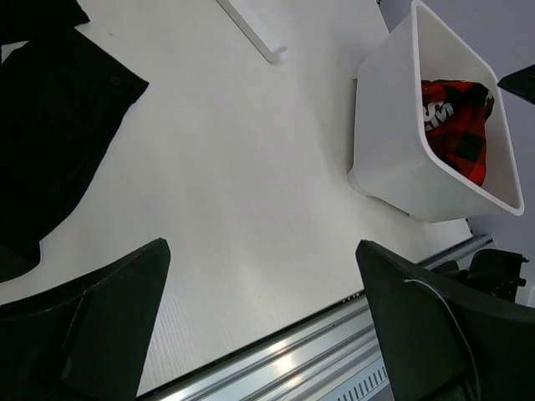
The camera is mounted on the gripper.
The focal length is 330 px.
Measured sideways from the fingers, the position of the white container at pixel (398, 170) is 19.3 cm to the right.
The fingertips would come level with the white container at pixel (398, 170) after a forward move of 27.1 cm.
